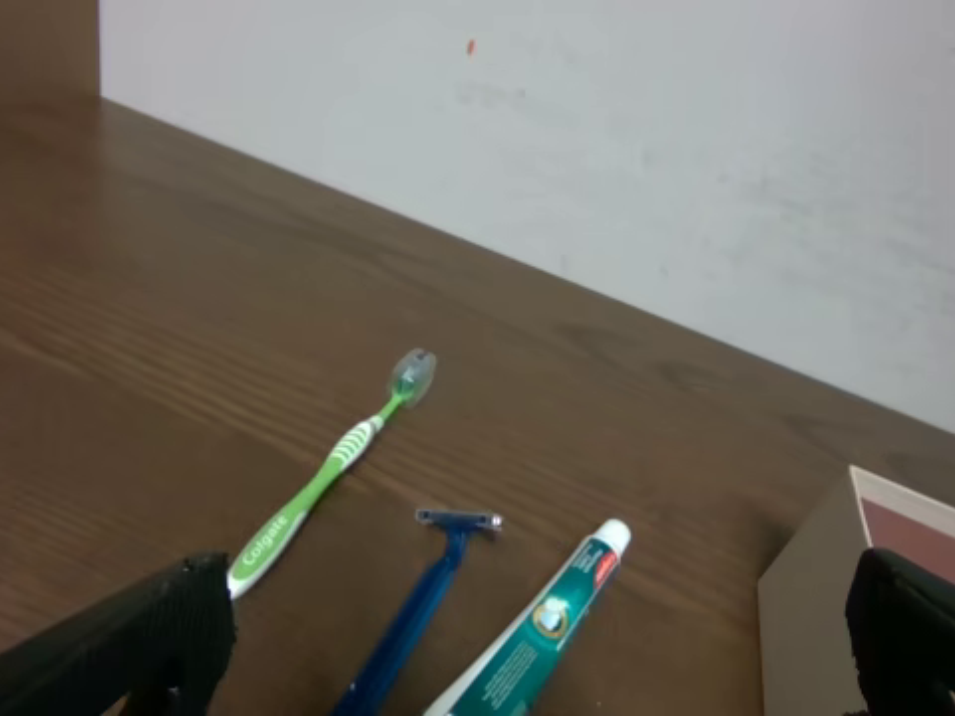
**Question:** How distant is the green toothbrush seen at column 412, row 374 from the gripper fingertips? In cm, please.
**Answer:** I'd put it at 30.7 cm.

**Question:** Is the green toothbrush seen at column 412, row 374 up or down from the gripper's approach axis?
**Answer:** It's down in the gripper's frame.

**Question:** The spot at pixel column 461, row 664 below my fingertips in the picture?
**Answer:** Yes.

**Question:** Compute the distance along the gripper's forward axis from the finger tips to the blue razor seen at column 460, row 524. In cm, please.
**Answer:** Looks like 18.5 cm.

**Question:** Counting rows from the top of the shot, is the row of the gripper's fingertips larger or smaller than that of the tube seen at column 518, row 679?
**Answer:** The row number is smaller for the gripper's fingertips.

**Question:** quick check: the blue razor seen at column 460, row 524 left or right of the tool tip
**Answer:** Left.

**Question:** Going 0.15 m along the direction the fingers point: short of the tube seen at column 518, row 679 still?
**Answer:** no

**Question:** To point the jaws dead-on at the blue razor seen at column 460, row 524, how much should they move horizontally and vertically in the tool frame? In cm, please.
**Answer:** Move the gripper 3.4 cm left and 14.5 cm down.

